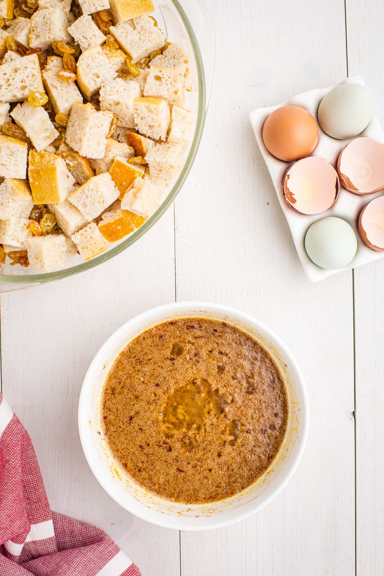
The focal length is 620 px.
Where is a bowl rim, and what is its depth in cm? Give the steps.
Pixel: (212, 518)
Endpoints: (192, 530), (204, 302)
Size in the image = √((204 − 192)² + (530 − 302)²) = 228 px
Actual size ≈ 17.4 cm
Distance from the camera = focal length × actual size ÷ size in the image = 620 × 17.4 ÷ 228 = 47.3 cm
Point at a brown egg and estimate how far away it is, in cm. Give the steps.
Pixel: (290, 133)
Endpoints: (262, 133), (318, 133)
Size in the image = 318 − 262 = 56 px
Actual size ≈ 4.3 cm
Distance from the camera = focal length × actual size ÷ size in the image = 620 × 4.3 ÷ 56 = 47.6 cm
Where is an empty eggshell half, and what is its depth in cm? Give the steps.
Pixel: (311, 185)
Endpoints: (296, 211), (325, 159)
Size in the image = √((325 − 296)² + (211 − 159)²) = 60 px
Actual size ≈ 4.7 cm
Distance from the camera = focal length × actual size ÷ size in the image = 620 × 4.7 ÷ 60 = 48.6 cm
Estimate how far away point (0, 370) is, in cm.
52.7
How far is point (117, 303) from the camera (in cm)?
52.0
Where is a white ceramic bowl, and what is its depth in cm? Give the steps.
Pixel: (168, 507)
Endpoints: (80, 431), (308, 423)
Size in the image = √((308 − 80)² + (431 − 423)²) = 228 px
Actual size ≈ 17.9 cm
Distance from the camera = focal length × actual size ÷ size in the image = 620 × 17.9 ÷ 228 = 48.7 cm
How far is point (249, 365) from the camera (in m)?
0.511
